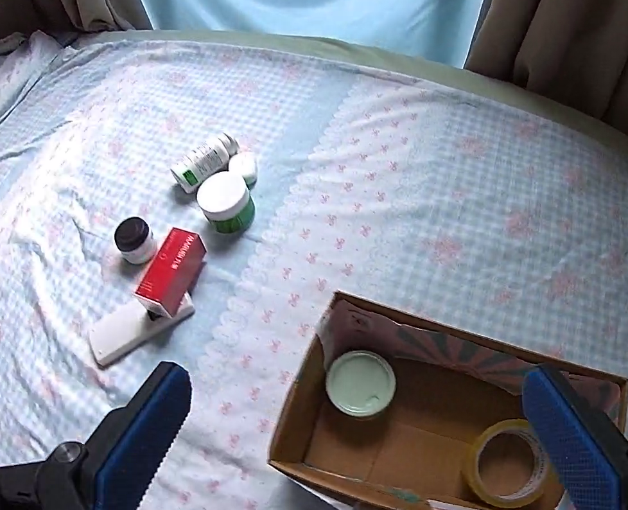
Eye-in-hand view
pixel (279, 146) depth ... 61.0 cm
pixel (159, 279) depth value ... 44.7 cm
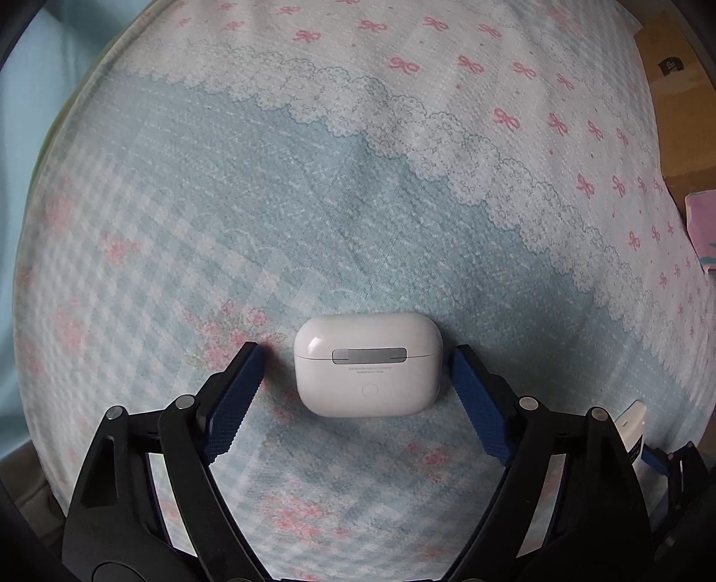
pixel (453, 501) depth ... 11.3 cm
pixel (434, 295) depth value ... 11.4 cm
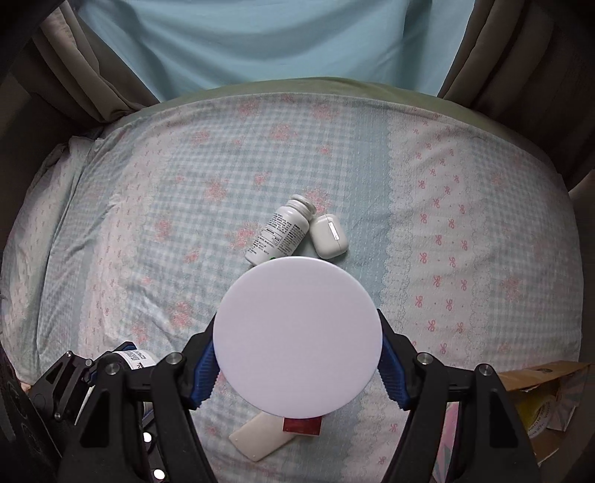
pixel (205, 193) depth ... 36.2 cm
pixel (198, 426) depth value ... 25.4 cm
